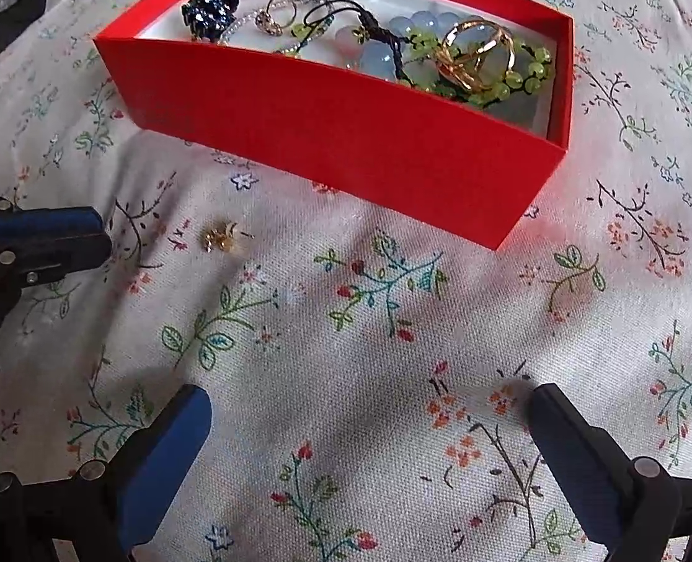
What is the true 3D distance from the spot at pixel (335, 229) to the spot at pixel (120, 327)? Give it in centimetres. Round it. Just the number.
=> 9
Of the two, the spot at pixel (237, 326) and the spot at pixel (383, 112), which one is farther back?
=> spot at pixel (237, 326)
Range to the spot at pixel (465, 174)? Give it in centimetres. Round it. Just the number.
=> 11
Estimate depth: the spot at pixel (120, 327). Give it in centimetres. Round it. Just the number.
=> 12
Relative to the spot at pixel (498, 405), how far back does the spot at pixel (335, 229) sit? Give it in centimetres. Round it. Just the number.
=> 3
